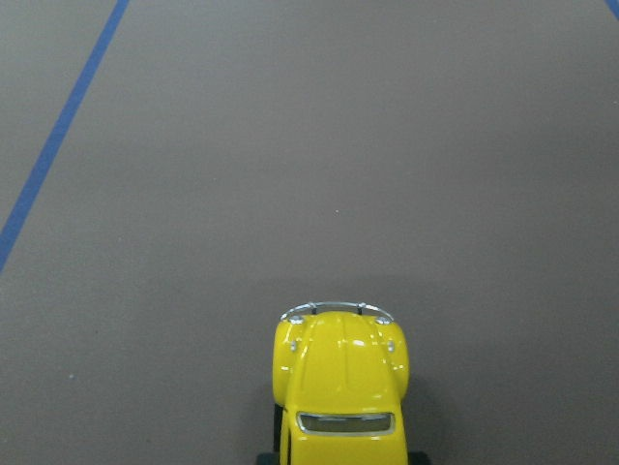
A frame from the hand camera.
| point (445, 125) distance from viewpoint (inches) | 11.4 |
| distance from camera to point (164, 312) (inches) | 8.8 |
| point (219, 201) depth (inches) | 10.3 |
